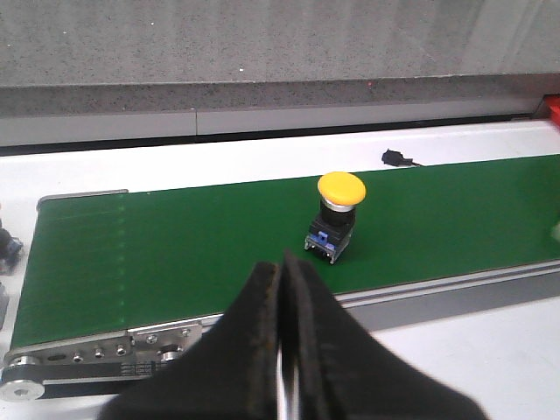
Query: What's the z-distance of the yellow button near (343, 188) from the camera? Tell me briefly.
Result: Along the camera's viewing axis, the yellow button near (343, 188) is 33.3 cm out.
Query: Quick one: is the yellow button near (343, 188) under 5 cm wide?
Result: yes
